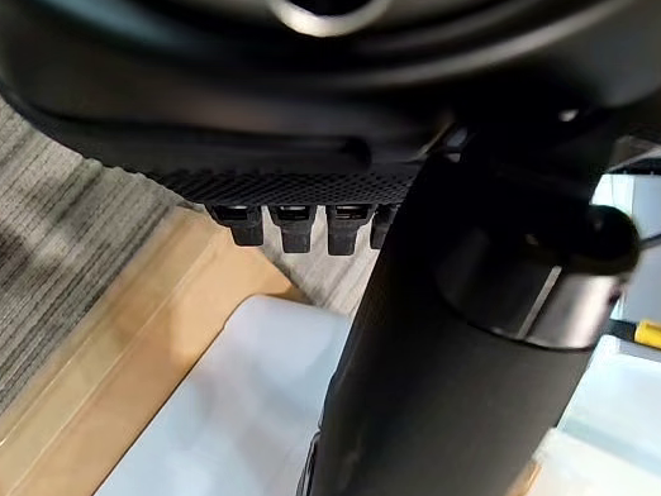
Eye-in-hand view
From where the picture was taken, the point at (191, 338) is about 21 inches away.
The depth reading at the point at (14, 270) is 21 inches.
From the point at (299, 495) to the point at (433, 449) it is 2 inches.
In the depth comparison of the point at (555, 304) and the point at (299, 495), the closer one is the point at (555, 304).
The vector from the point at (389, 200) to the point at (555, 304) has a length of 2 inches.
